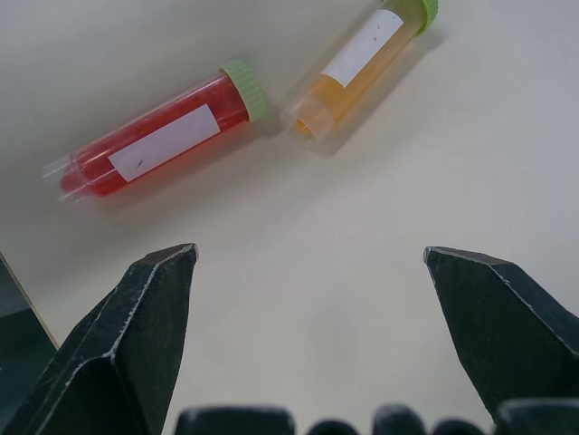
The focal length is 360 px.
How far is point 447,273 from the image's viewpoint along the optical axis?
92mm

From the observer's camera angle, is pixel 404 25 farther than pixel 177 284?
Yes

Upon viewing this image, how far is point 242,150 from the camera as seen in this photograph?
21.3cm

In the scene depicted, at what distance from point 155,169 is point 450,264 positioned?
16.9 cm

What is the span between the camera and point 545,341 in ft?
0.199

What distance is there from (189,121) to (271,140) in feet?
0.169

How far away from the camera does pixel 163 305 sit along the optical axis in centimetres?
7.4

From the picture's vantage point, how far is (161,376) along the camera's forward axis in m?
0.070

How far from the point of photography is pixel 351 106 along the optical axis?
21.2cm

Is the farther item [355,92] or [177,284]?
[355,92]

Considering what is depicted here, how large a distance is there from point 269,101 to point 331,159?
0.054 m

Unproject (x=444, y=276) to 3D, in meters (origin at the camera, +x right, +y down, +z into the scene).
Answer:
(0.042, 0.016, 0.093)

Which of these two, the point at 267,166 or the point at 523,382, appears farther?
the point at 267,166

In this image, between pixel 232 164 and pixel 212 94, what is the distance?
0.041m

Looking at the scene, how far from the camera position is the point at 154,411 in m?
0.066

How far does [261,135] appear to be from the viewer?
0.216m

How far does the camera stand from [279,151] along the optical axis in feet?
0.705

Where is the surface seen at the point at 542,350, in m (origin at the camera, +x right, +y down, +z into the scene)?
(0.045, 0.023, 0.061)

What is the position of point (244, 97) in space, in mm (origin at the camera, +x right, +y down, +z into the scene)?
(-23, -66, 197)

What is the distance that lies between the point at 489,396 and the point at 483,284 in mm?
24

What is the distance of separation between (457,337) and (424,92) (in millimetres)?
188
